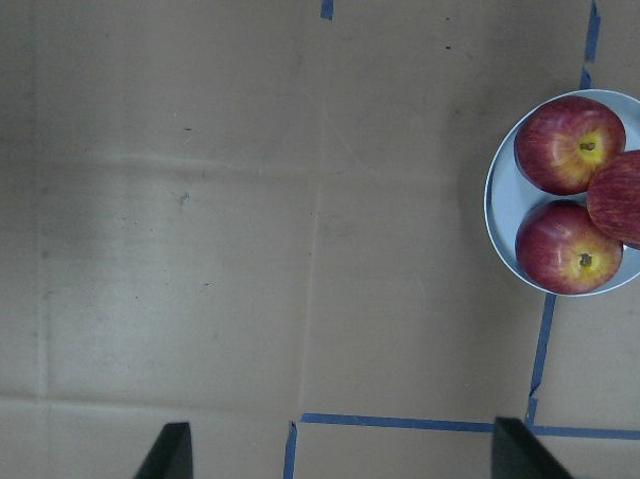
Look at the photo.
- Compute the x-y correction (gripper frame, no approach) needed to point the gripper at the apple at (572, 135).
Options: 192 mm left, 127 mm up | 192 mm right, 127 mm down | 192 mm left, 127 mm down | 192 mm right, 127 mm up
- 192 mm right, 127 mm up
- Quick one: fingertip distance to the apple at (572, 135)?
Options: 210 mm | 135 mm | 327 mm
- 327 mm
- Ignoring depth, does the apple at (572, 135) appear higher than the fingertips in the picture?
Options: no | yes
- yes
